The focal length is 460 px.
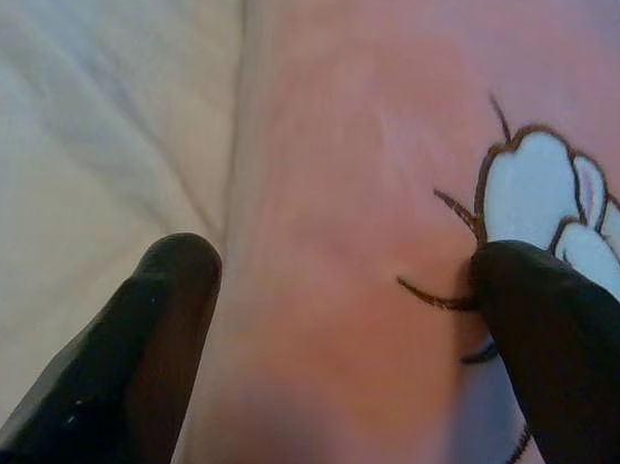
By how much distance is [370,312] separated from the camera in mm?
101

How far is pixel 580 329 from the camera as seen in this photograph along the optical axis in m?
0.07

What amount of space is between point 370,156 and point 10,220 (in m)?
0.19

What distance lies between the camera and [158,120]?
28.1 cm

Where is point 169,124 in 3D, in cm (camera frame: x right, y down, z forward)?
(-8.8, -6.7, 28.2)

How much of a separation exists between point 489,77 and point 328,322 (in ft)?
0.29

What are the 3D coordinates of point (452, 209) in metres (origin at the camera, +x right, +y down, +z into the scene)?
(0.036, -0.006, 0.115)

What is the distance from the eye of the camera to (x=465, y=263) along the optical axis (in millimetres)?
109

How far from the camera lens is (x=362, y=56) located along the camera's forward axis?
0.442 feet

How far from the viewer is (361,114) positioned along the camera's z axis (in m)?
0.12

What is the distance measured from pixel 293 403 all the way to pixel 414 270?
0.04 m

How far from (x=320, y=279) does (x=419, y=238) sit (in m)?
0.03

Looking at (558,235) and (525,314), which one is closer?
(525,314)

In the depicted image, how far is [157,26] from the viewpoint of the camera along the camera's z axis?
0.33m

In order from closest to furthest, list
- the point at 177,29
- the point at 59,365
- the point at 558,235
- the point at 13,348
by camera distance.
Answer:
1. the point at 59,365
2. the point at 558,235
3. the point at 13,348
4. the point at 177,29

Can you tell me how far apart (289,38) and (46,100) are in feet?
0.60

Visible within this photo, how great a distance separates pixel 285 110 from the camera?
13.6 centimetres

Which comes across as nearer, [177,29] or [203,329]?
[203,329]

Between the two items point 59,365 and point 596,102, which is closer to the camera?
point 59,365

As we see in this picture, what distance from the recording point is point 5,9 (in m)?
0.29

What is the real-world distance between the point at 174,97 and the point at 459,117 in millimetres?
222

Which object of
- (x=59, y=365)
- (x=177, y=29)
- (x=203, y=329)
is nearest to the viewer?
(x=59, y=365)

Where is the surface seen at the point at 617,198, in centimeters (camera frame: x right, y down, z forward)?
(8.9, -1.0, 13.0)
